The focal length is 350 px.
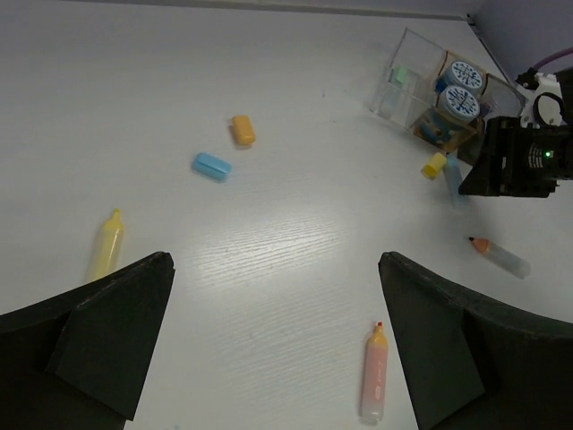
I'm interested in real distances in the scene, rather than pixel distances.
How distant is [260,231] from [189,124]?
17.2 cm

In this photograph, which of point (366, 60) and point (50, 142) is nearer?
point (50, 142)

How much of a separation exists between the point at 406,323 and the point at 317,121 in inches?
17.37

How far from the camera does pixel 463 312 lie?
8.2 cm

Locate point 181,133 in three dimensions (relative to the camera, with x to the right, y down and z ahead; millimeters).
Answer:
(-137, -109, 443)

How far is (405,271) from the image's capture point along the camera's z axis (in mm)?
121

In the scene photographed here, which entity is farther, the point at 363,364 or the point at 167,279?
the point at 363,364

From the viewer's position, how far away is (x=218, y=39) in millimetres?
534

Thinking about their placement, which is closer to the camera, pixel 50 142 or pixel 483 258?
pixel 50 142

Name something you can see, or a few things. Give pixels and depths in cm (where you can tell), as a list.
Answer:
- orange eraser (243,130): 45.6 cm
- blue eraser (212,166): 42.0 cm
- yellow highlighter (106,244): 34.9 cm
- clear box (401,86)
- pink-orange highlighter (376,372): 37.6 cm

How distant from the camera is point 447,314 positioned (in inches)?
3.47

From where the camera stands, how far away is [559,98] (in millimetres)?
403

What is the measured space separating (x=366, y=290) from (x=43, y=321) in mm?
386

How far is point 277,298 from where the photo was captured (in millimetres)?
390

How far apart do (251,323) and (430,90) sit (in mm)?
461

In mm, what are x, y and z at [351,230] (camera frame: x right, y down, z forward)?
(81, 14, 457)

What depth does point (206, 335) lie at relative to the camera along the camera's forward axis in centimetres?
35.3

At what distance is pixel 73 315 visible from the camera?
0.084m
